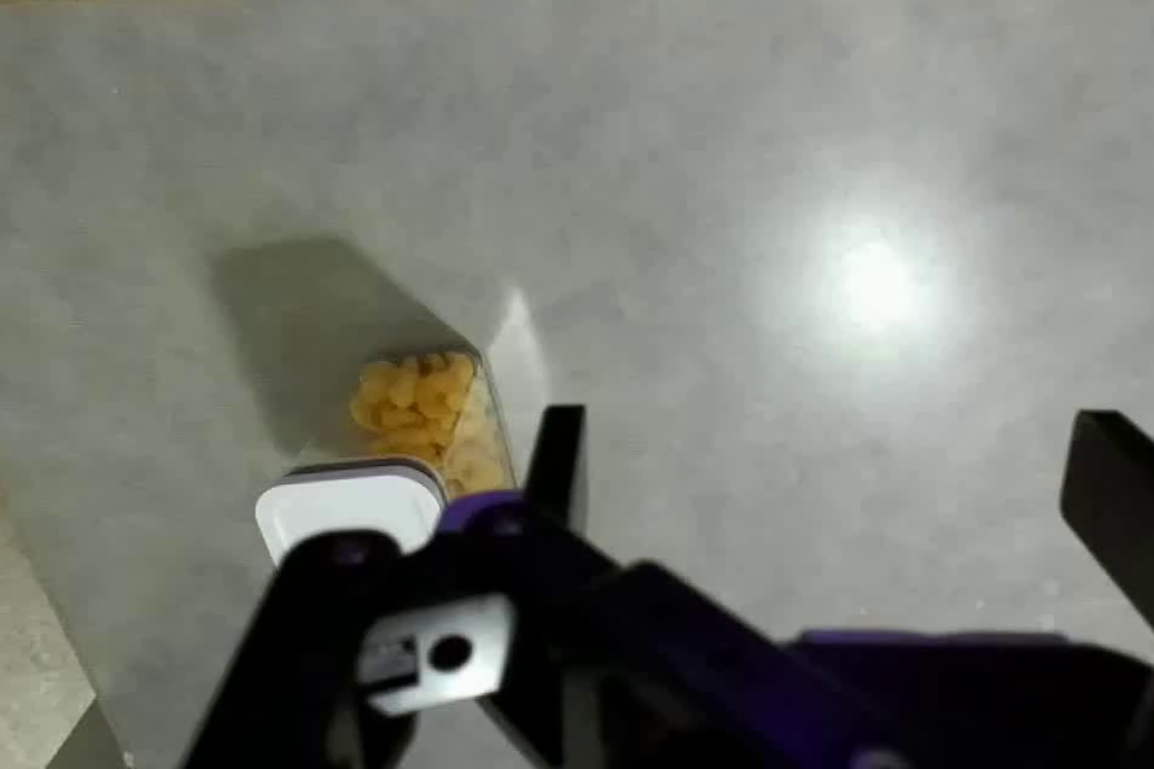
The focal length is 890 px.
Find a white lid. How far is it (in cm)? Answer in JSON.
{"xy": [380, 495], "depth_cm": 47.5}
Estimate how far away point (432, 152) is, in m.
0.553
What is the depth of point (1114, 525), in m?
0.144
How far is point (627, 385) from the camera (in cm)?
63.0
